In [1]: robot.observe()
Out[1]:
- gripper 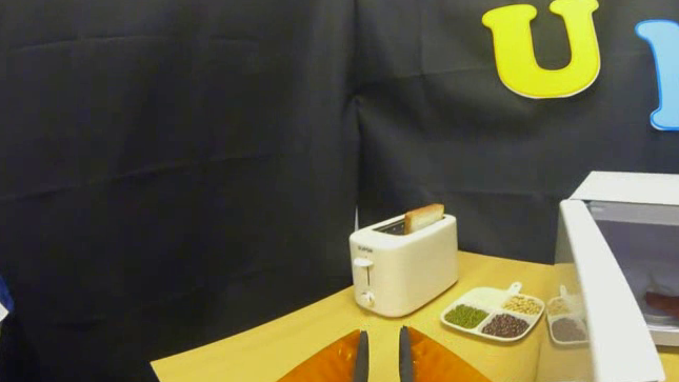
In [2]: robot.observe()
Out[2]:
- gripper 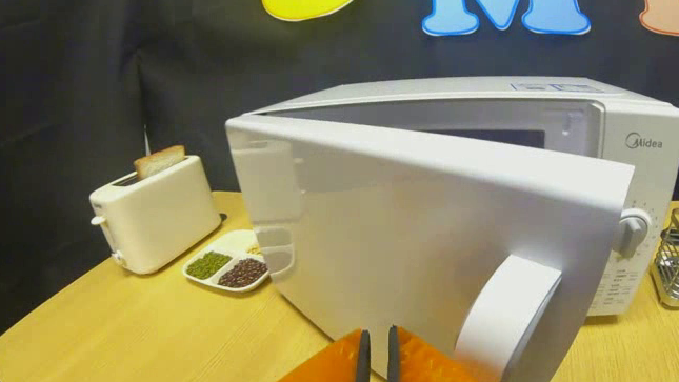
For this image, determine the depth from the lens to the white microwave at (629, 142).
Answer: approximately 6.9 inches
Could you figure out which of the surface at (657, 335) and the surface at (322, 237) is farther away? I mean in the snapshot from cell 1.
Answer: the surface at (322, 237)
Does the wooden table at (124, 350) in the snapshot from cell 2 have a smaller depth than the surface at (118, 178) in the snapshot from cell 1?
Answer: yes
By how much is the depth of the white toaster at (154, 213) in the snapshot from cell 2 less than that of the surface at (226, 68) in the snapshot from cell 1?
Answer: 11.3 inches
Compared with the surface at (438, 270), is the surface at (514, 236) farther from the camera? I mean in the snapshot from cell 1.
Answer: yes
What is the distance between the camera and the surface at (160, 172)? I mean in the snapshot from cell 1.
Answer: approximately 28.3 inches
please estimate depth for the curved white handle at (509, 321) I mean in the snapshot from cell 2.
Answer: approximately 3.7 inches
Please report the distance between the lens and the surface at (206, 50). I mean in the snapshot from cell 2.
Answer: approximately 31.2 inches
